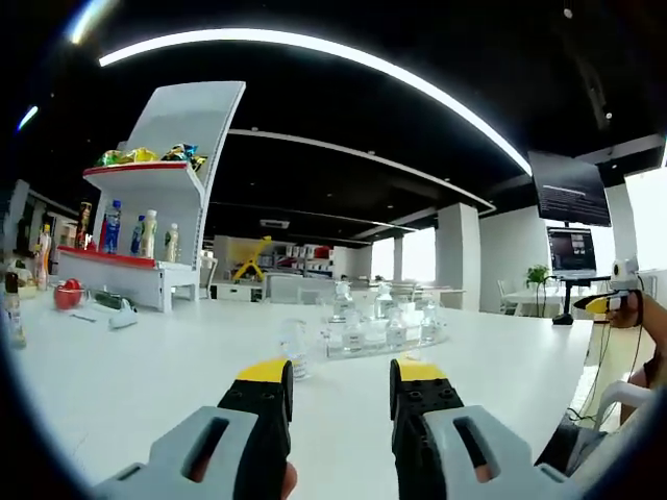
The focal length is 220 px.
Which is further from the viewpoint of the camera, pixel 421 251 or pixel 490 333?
pixel 421 251

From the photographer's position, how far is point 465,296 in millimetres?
3936

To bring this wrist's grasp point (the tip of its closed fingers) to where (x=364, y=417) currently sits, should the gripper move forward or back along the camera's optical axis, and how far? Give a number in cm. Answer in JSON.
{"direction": "forward", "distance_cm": 8.0}

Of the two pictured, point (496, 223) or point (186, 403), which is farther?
point (496, 223)

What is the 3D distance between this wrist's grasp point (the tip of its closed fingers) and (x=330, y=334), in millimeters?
326

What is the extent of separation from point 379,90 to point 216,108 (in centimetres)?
182.2

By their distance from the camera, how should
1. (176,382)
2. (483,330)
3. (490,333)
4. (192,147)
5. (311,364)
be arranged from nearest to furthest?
(176,382), (311,364), (490,333), (483,330), (192,147)

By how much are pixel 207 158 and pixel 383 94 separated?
2069mm

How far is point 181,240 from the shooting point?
0.829m

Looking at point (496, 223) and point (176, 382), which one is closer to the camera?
point (176, 382)

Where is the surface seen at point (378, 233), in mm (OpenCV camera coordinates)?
(1043, -527, 5917)

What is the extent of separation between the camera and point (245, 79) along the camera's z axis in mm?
1679

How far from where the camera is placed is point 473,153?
2.753 metres

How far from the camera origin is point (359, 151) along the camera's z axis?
296.2cm

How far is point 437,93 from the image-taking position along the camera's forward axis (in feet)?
4.898

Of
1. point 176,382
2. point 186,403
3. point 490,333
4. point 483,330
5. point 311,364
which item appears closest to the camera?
point 186,403

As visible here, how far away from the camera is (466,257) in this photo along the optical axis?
13.289 ft

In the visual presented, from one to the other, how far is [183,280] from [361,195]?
413.5 cm

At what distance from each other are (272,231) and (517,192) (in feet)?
21.152

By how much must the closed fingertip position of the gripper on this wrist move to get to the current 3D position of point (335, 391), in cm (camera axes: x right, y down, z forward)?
(-0.5, 14.7, 14.7)

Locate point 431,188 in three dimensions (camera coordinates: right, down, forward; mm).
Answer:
(1809, -1289, 3960)

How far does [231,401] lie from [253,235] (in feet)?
22.020

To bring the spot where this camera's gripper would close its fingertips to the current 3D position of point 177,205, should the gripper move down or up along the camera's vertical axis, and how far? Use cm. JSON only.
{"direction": "up", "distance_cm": 27.6}

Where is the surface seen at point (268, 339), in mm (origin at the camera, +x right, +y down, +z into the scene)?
(-179, 214, 500)

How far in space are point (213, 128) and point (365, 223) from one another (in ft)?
16.030

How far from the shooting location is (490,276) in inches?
179.00

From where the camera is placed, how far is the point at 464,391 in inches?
9.39
